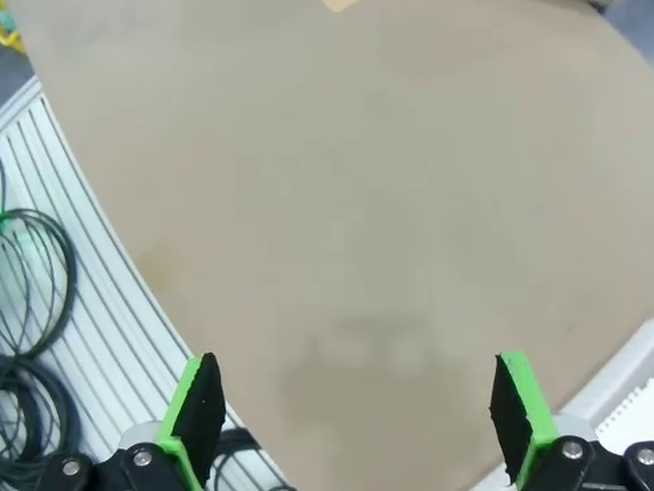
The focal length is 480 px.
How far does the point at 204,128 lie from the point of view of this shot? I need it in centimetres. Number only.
49.1
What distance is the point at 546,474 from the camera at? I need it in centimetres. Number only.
8.0
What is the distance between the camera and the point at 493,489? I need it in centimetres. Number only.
35.7
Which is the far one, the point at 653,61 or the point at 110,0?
point at 653,61
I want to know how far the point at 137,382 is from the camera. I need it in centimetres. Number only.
58.9
